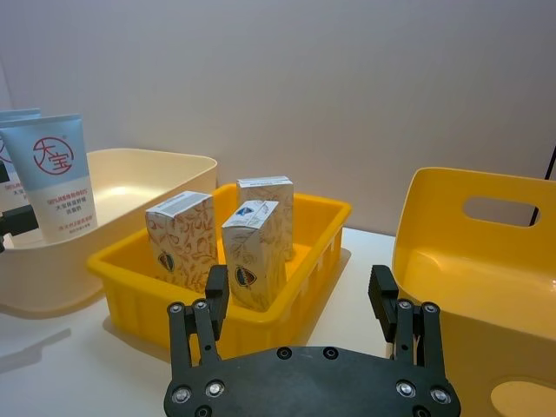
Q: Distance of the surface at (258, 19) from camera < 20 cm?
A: No.
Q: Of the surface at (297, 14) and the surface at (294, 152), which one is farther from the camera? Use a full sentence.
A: As for the surface at (294, 152) and the surface at (297, 14), the farther away is the surface at (294, 152).
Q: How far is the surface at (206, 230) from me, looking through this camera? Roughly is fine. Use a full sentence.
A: By my estimate, the surface at (206, 230) is 35 cm from the camera.
